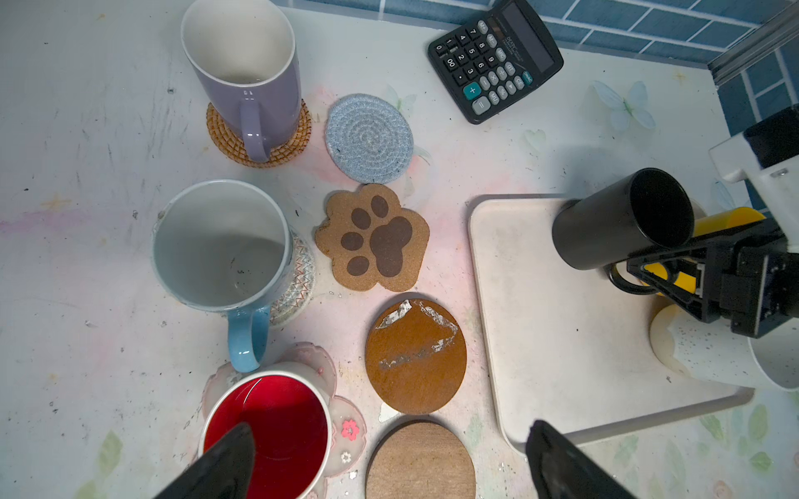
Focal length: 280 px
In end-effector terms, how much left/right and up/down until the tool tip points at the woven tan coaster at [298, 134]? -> left by 0.099 meters / up by 0.075 meters
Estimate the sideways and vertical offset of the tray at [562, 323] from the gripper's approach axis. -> right by 0.217 meters / down by 0.122 meters
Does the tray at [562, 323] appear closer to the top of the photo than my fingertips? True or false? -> true
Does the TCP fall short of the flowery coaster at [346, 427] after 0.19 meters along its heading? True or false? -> false
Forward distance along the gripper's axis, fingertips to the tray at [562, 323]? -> 0.218 meters
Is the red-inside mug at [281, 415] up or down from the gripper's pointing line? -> down
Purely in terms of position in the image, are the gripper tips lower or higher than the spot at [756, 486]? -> higher
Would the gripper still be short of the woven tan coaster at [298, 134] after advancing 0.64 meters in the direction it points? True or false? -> false
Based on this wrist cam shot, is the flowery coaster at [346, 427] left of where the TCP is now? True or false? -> true
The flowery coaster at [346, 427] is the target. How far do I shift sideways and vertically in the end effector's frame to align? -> left by 0.040 meters / down by 0.161 meters
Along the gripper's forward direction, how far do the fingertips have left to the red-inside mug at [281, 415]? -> 0.115 meters
